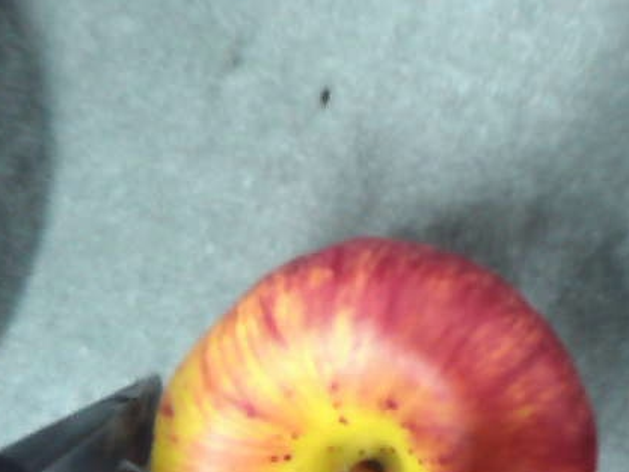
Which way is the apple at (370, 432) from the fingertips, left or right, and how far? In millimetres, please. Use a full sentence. To line the gripper up with the apple at (370, 432), it needs to move 5 millimetres left.
